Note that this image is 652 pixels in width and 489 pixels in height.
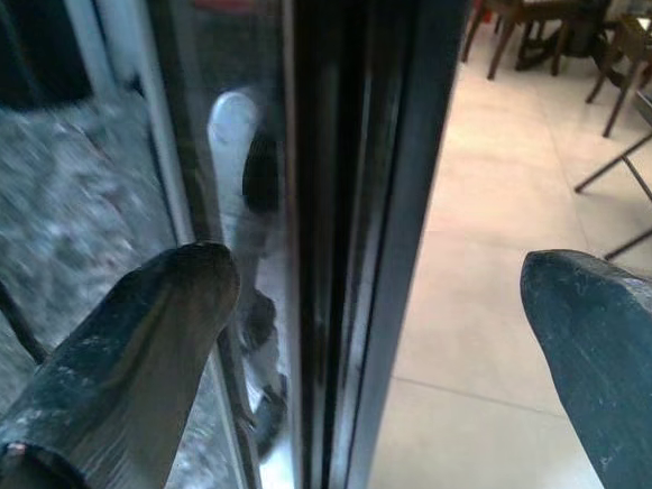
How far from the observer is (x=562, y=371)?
84mm

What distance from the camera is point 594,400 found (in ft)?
0.243

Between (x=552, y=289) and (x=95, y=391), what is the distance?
79 mm

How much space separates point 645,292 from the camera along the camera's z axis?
0.071 metres

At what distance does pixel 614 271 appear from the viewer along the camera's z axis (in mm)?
82

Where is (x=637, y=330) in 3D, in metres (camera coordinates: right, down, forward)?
(0.045, 0.012, 0.066)

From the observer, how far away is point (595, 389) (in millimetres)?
74

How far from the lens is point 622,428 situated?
0.223 ft

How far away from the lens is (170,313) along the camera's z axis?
2.76 inches

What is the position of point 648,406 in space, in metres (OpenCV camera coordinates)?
(0.045, 0.023, 0.064)

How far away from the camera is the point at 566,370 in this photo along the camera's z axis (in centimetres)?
8.2

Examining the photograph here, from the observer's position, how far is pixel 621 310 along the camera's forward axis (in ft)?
0.226

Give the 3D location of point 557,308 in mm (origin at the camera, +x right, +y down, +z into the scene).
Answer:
(43, 12, 85)
